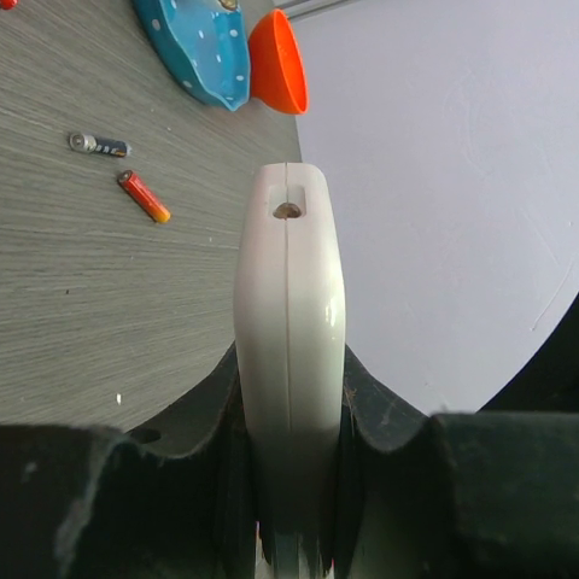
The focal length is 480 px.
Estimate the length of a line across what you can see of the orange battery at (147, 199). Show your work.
True span ≈ 4.3 cm
Opposite edges: (121, 173), (168, 220)
Apparent span = √((168 - 121)² + (220 - 173)²) = 66 px
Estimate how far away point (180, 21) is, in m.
0.380
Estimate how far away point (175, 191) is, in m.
0.346
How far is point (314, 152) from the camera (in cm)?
78.2
